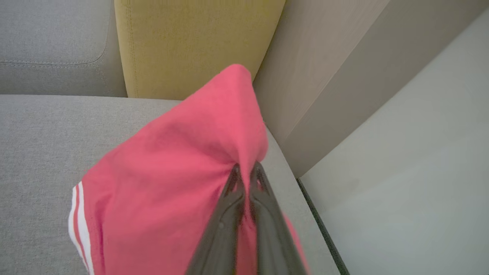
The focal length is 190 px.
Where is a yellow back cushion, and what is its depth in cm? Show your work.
Location: (191, 46)
Edge pixels: (119, 50), (267, 50)
Size in the image = 267 - 119 = 148 px
True size ≈ 30.5 cm
Depth = focal length · true size / size in the image = 190 · 30.5 / 148 = 39.2 cm
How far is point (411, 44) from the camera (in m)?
0.293
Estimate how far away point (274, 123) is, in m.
0.475
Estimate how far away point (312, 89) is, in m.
0.367
